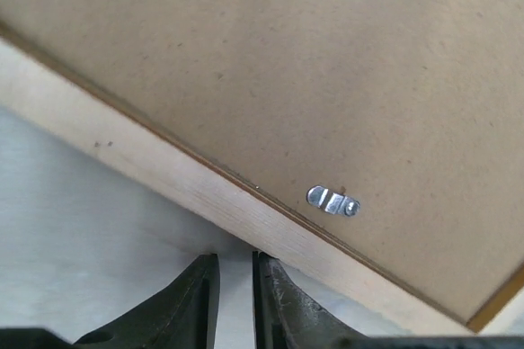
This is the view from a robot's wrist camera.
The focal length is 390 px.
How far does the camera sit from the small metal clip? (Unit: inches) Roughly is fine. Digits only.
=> 6
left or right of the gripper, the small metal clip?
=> right
